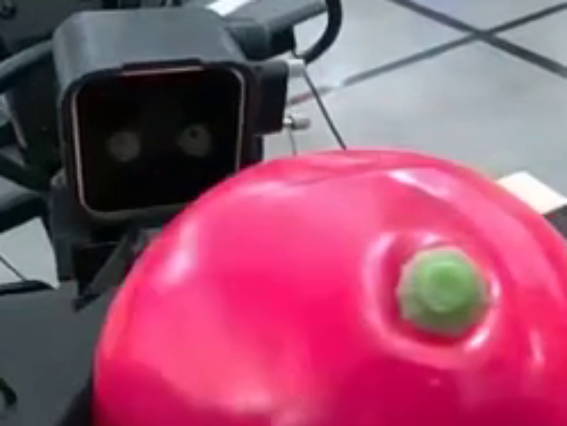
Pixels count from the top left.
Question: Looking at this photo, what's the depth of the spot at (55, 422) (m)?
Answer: About 0.07 m

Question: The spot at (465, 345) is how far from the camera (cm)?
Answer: About 6 cm

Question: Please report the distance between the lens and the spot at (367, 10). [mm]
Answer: About 3635 mm

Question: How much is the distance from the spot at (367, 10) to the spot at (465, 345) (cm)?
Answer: About 373 cm

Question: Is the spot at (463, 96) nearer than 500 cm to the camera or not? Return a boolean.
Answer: True

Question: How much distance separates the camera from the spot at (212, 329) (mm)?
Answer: About 66 mm

